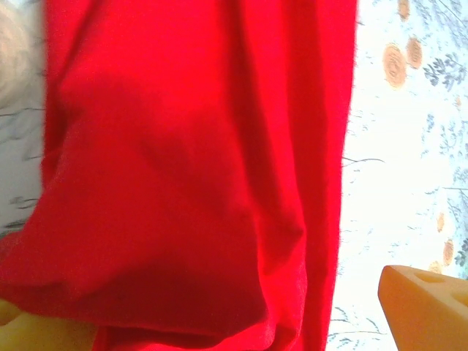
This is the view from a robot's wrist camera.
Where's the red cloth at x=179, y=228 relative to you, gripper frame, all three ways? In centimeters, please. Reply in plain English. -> Shift 2.3 cm to the left, 0.8 cm up and 1.7 cm forward.
